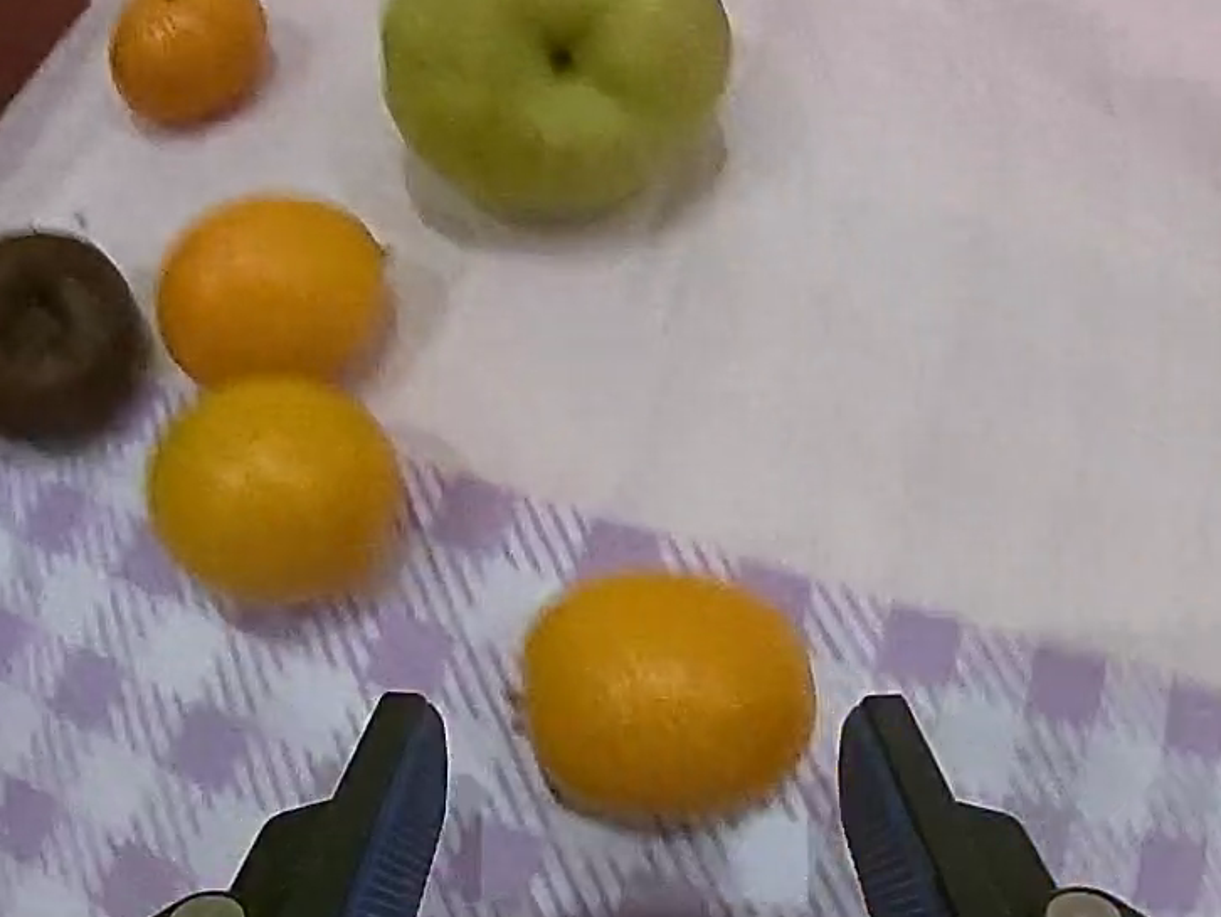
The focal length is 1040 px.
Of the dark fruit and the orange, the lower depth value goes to the orange.
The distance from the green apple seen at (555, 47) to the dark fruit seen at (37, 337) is 11 cm.
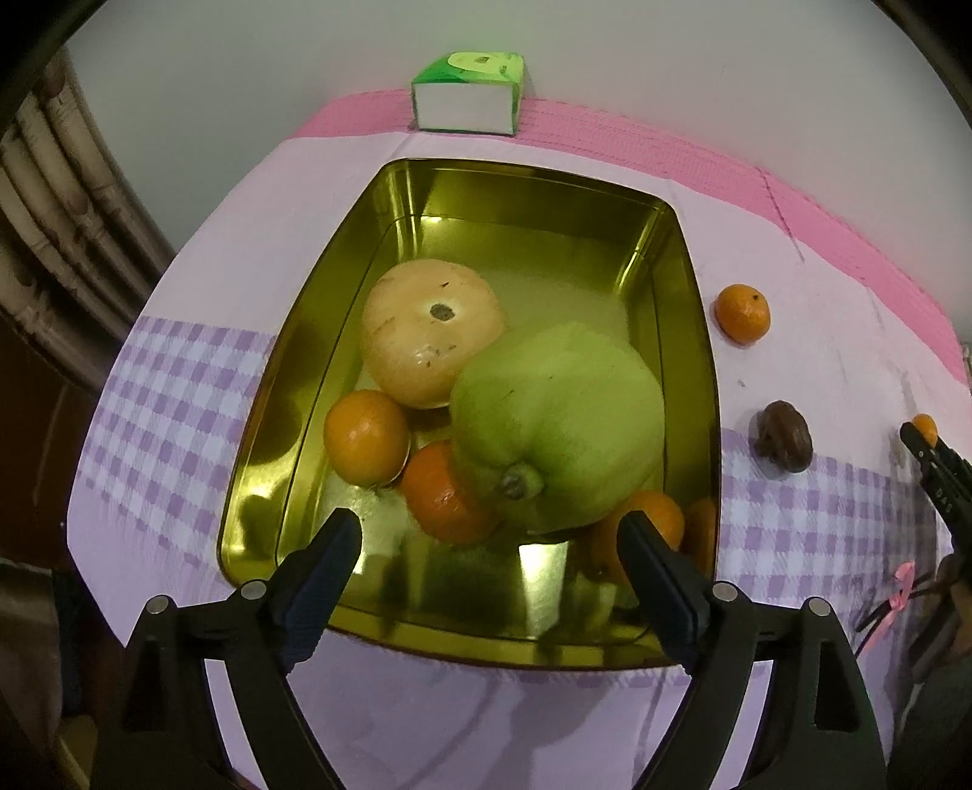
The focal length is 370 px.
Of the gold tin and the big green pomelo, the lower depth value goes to the big green pomelo.
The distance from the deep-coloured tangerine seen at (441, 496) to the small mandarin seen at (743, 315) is 20 cm.
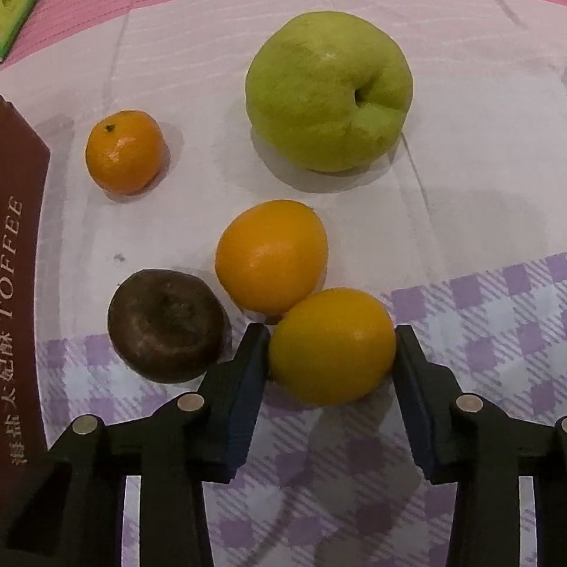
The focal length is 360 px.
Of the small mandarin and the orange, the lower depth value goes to the orange.
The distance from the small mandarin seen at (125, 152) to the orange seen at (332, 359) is 12 cm.
